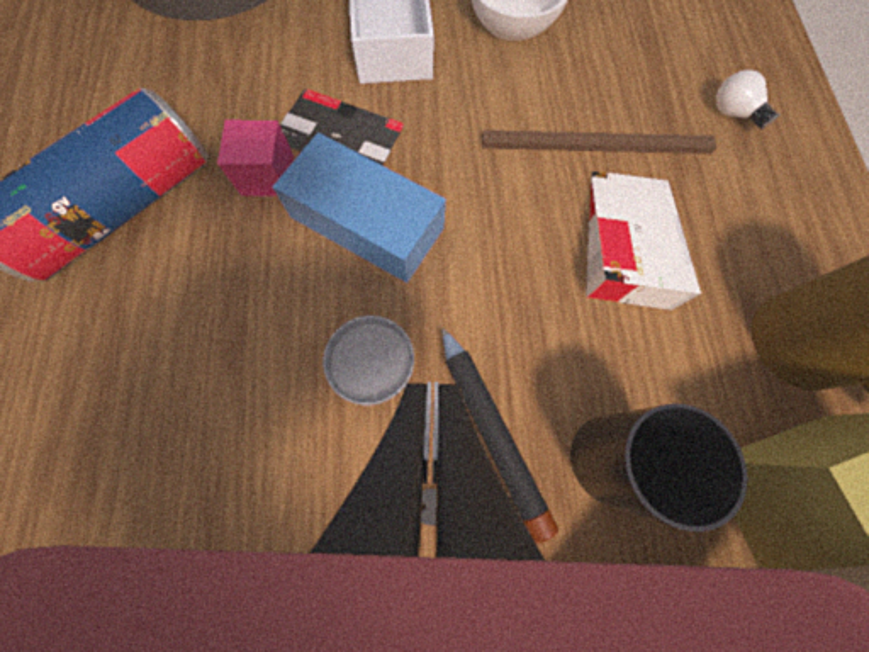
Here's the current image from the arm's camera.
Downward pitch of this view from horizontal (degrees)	73
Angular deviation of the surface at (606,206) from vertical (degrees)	74
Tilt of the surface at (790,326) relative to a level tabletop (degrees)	90
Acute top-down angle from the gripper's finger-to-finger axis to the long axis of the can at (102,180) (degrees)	48
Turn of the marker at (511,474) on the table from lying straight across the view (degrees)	65
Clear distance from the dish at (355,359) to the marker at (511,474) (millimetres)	19
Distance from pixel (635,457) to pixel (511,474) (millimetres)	78
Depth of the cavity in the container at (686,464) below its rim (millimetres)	67
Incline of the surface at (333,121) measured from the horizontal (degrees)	0
